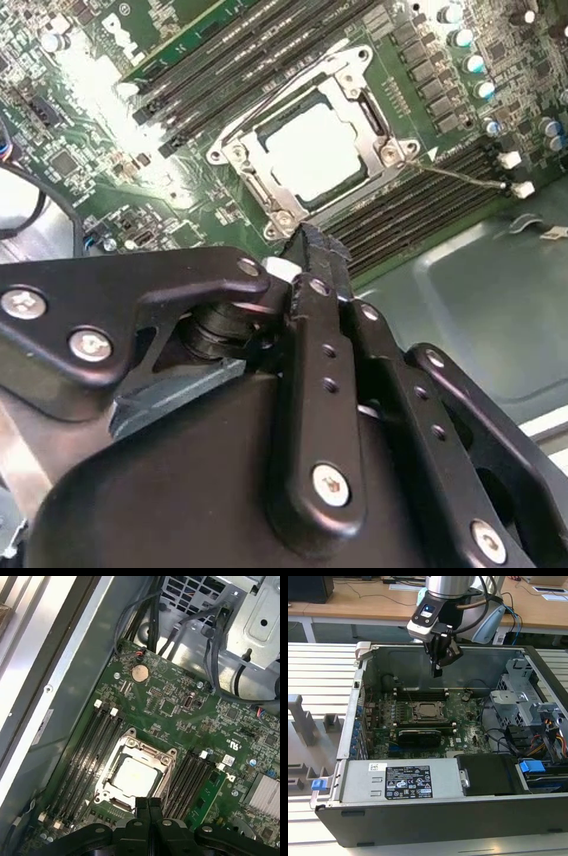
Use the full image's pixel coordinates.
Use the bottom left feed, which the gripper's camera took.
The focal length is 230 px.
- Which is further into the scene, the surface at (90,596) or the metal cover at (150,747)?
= metal cover at (150,747)
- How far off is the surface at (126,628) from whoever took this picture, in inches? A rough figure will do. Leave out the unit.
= 11
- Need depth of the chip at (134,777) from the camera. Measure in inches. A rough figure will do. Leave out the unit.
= 11
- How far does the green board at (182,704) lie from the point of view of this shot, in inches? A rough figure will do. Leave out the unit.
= 11
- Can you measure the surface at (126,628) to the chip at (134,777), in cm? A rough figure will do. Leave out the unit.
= 18
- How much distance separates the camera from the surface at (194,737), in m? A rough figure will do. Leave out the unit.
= 0.28
